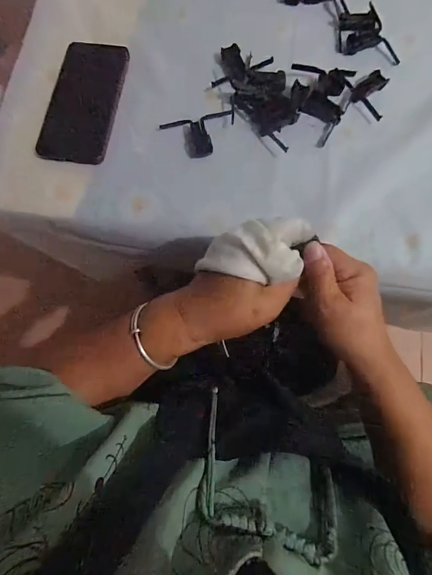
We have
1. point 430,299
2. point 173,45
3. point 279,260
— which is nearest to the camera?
point 279,260

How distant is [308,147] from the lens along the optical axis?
0.395 m

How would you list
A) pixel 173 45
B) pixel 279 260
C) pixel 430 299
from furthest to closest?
pixel 173 45 > pixel 430 299 > pixel 279 260

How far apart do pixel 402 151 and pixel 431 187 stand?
54mm

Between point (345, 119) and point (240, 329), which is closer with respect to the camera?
point (240, 329)

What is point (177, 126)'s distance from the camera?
397 mm

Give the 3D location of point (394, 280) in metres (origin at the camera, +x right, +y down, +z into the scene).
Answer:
(0.200, -0.008, 0.379)

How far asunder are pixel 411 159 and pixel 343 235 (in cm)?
12.2

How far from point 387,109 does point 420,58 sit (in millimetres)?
110

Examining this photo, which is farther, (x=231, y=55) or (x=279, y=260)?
(x=231, y=55)

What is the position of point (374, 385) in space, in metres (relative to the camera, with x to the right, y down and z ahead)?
(0.128, 0.080, 0.273)

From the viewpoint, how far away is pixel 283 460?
0.278 metres

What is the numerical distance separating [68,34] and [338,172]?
0.377 metres

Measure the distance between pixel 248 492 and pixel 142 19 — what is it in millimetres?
550

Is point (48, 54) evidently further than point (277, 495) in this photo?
Yes

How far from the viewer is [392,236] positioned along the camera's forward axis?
37.0cm

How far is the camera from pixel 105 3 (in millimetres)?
443

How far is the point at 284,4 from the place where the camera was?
0.450 meters

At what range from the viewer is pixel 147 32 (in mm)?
436

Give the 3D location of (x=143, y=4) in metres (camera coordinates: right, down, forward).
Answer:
(-0.097, -0.377, 0.448)

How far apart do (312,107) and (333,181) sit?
95 mm

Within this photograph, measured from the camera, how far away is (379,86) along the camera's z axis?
0.413 m

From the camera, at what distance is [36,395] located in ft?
0.821
